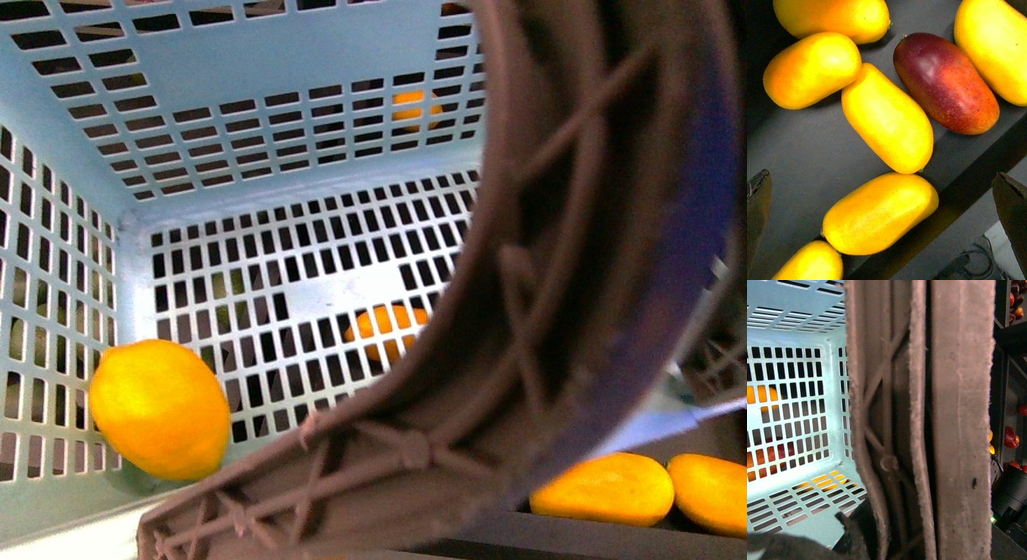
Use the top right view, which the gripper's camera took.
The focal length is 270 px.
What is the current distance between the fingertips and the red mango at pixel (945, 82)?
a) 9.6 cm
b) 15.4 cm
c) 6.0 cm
b
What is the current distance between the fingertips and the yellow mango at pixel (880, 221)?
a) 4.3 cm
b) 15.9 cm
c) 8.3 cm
b
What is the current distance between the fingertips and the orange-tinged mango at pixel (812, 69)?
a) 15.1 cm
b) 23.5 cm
a
